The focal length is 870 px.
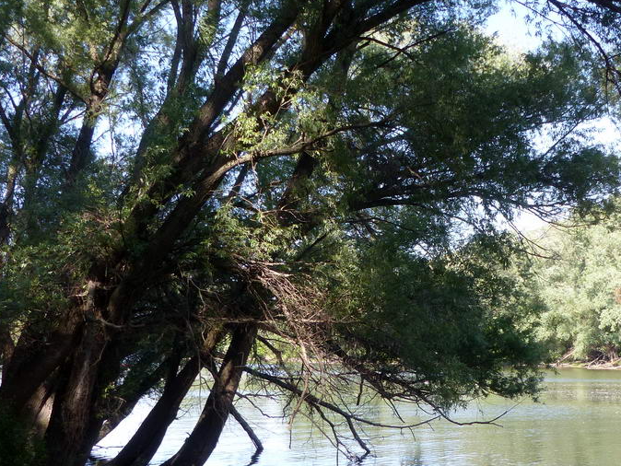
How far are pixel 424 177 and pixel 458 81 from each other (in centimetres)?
204

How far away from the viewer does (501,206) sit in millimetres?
14508

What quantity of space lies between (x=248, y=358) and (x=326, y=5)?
8654mm

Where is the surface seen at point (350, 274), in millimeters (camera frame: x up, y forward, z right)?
(-641, 13271, 619)

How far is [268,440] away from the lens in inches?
1067

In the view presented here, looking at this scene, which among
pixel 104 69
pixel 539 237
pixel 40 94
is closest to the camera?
pixel 104 69

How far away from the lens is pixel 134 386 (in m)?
17.0

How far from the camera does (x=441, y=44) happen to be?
13279 millimetres

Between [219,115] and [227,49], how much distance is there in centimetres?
191

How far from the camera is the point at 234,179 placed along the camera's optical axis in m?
14.1

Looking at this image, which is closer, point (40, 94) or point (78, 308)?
point (78, 308)

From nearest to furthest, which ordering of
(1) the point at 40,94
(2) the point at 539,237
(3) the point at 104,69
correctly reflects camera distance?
(3) the point at 104,69 < (1) the point at 40,94 < (2) the point at 539,237

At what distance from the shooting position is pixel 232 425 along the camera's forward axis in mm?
30533

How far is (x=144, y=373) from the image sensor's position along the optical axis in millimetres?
17051

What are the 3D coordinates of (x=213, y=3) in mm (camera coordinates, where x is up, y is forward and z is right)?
(3575, 13826, -1492)

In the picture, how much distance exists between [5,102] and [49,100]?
136 centimetres

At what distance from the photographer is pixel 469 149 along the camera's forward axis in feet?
41.9

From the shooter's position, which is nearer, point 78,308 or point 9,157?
point 78,308

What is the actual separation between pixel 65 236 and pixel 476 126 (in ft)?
20.0

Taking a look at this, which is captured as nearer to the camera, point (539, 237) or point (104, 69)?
point (104, 69)

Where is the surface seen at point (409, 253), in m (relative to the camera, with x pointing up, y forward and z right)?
(-0.36, 15.06, 1.73)

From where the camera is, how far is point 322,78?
11896 mm

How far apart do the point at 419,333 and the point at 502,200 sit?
2626mm
